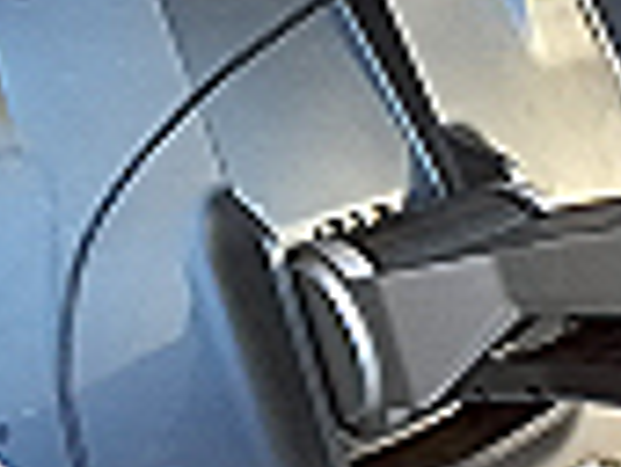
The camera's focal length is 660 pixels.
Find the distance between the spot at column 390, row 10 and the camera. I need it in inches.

21.4 in

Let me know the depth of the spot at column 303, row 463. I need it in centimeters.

41.1 cm

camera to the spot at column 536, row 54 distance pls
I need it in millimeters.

593 mm

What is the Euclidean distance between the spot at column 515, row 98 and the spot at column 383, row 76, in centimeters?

11.8 cm

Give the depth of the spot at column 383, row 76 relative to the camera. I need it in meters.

0.547 m

